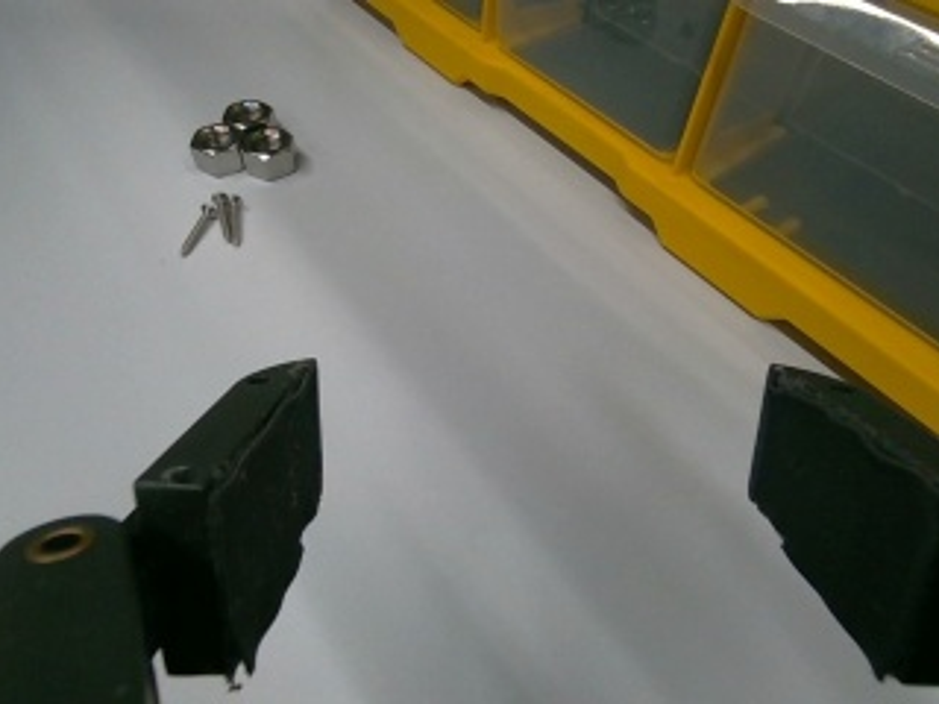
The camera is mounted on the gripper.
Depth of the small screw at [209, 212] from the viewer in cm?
About 25.5 cm
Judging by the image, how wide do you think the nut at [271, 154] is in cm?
About 2.0 cm
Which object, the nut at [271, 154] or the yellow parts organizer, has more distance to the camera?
The nut
